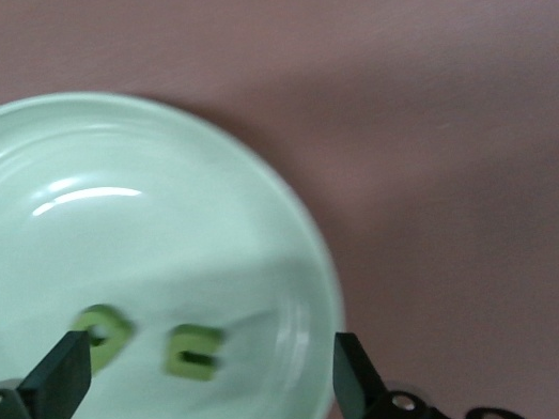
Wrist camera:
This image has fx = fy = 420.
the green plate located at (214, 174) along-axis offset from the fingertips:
16 millimeters
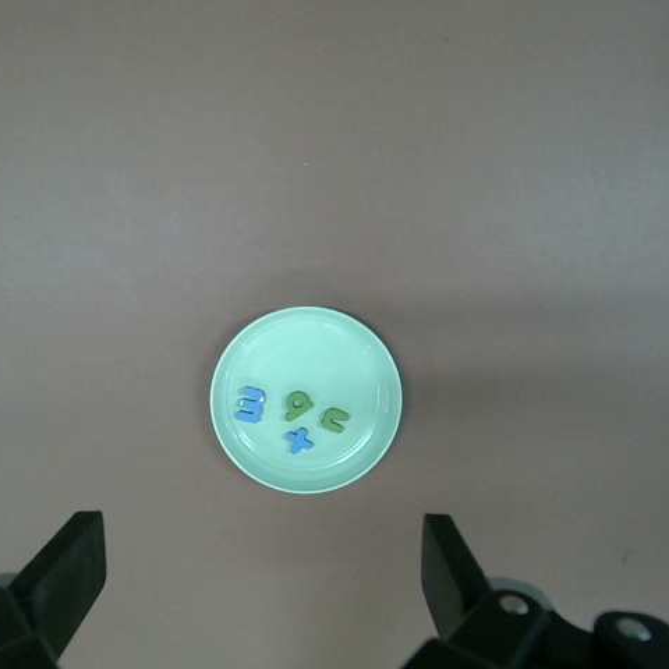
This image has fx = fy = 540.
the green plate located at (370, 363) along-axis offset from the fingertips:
417 millimeters
